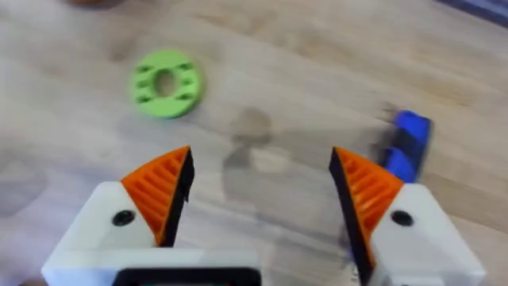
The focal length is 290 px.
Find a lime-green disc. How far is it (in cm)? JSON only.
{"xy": [163, 106], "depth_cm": 37.4}
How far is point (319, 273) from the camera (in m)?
0.395
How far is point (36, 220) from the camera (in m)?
0.391
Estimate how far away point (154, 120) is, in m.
0.394
